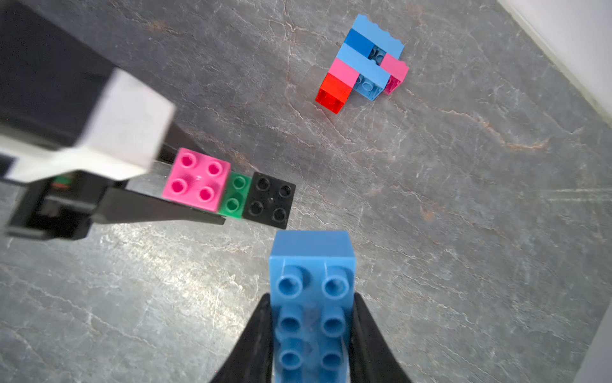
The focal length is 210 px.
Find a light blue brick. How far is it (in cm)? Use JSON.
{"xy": [313, 265], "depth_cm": 7.4}
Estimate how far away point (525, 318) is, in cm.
29.0
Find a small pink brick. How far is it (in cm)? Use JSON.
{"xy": [198, 176], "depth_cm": 14.0}
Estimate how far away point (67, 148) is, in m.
0.07
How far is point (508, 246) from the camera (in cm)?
29.3
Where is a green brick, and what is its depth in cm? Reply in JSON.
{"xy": [232, 204], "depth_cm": 15.4}
